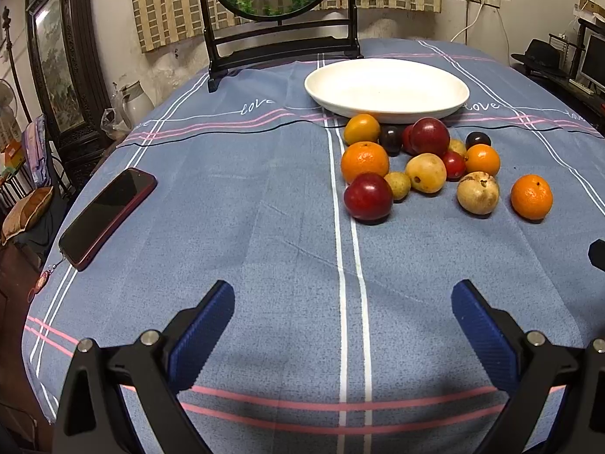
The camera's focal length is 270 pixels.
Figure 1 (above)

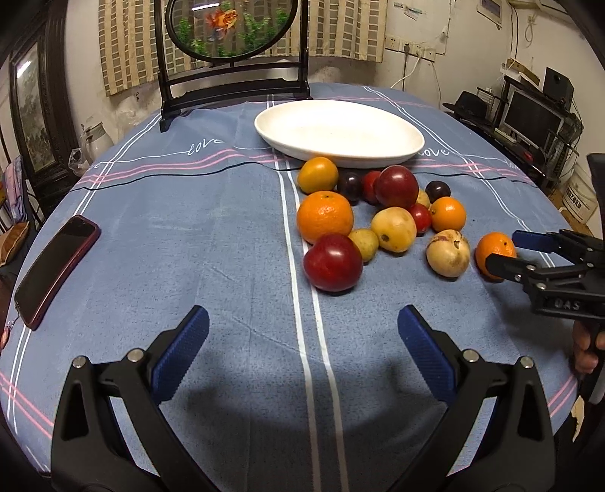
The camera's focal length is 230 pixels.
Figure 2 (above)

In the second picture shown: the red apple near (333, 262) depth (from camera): 0.141 meters
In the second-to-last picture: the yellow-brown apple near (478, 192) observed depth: 0.204 meters
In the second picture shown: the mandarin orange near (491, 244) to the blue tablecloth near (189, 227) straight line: 0.277 meters
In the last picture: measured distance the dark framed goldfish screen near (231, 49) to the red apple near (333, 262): 0.537 meters
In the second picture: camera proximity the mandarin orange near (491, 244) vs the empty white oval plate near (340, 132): the mandarin orange
